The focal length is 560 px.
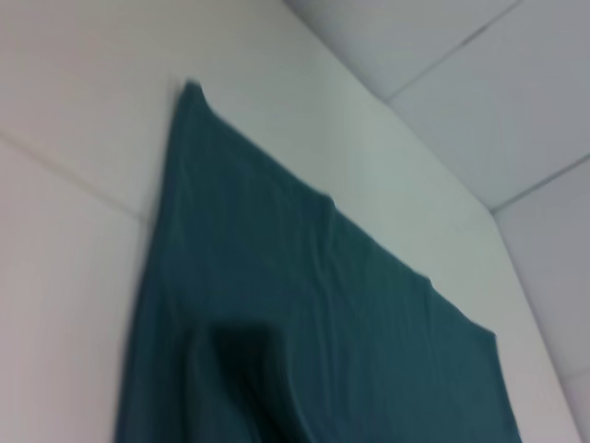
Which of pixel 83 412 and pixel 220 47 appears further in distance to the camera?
pixel 220 47

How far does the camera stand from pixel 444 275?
0.744m

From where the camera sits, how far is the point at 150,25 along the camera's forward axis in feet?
1.609

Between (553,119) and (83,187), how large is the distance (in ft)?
2.946

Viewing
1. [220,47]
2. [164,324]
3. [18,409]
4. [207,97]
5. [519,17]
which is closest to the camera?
[18,409]

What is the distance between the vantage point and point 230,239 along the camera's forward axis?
0.410m

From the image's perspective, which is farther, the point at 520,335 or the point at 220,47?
the point at 520,335

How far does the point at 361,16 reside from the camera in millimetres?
859

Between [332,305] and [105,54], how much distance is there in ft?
0.867

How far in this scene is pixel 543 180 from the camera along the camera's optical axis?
3.568 feet

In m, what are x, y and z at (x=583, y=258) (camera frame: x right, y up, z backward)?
(0.507, -0.058, -0.978)

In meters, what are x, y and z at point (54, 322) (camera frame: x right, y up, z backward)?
(-0.111, -0.046, -0.268)

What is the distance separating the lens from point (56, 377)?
10.03 inches

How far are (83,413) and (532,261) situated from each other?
958 mm

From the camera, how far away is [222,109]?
1.664 ft

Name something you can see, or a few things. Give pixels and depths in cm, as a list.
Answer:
- shirt (304, 305): 44.1 cm

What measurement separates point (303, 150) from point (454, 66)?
1.461 feet

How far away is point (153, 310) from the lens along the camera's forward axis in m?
0.317
